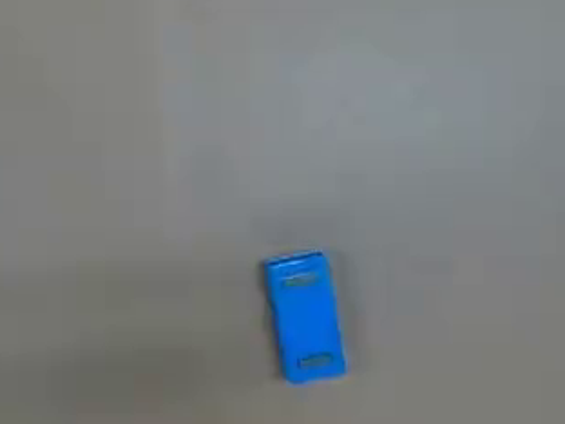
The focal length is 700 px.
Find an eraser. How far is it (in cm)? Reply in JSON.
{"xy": [301, 318], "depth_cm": 60.3}
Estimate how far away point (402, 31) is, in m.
0.613
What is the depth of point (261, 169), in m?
0.625
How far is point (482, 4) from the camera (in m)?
0.611
